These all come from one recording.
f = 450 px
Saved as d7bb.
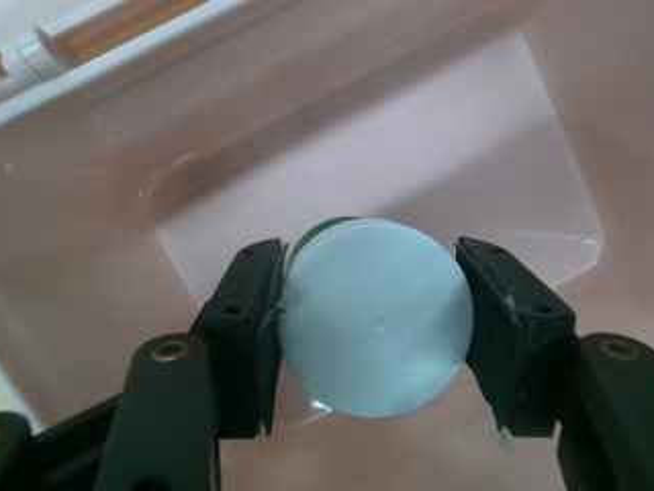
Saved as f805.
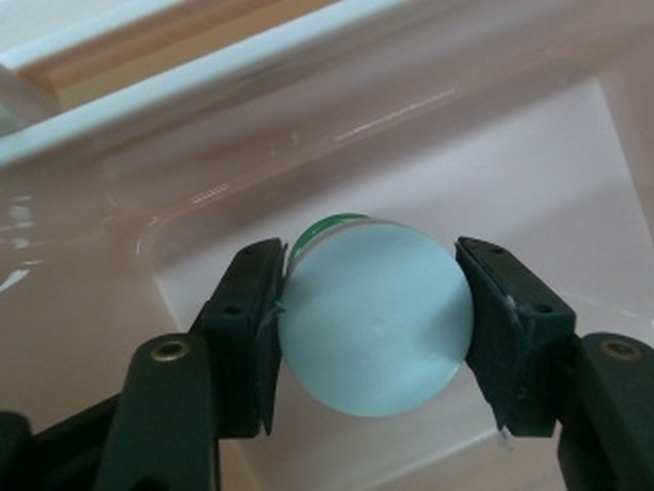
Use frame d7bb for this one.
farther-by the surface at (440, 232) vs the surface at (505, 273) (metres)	0.139
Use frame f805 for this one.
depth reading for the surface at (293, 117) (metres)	0.175
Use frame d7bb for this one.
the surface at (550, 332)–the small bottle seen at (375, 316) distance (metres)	0.032
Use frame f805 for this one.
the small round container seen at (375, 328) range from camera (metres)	0.090
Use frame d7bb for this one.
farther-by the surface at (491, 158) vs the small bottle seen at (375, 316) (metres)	0.134
